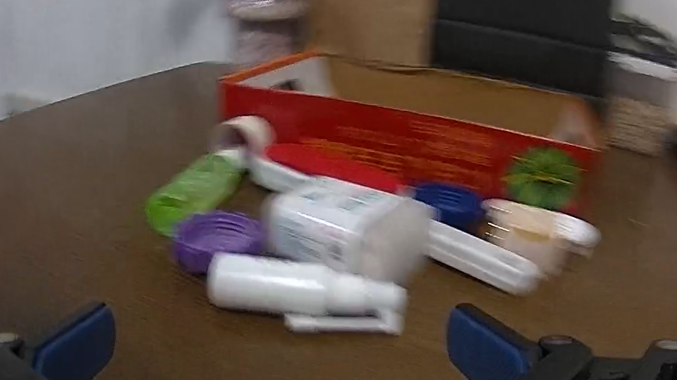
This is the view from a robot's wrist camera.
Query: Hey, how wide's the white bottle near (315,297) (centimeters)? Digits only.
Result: 3.5
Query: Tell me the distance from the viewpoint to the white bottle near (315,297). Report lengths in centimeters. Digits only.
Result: 25.8
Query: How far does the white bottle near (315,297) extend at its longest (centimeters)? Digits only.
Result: 10.4
